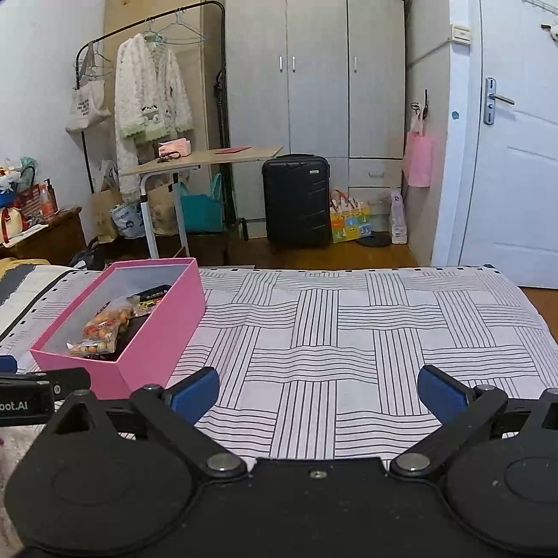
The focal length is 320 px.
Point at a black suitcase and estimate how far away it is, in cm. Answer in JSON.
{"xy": [296, 199], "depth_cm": 171.8}
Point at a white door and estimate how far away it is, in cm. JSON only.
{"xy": [541, 171], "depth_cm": 118.3}
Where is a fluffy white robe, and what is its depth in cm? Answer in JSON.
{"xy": [152, 107], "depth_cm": 130.1}
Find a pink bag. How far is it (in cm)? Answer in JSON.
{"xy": [418, 159], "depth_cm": 142.5}
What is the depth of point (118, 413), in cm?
7.5
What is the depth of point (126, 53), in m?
1.032
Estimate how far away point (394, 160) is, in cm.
185.9
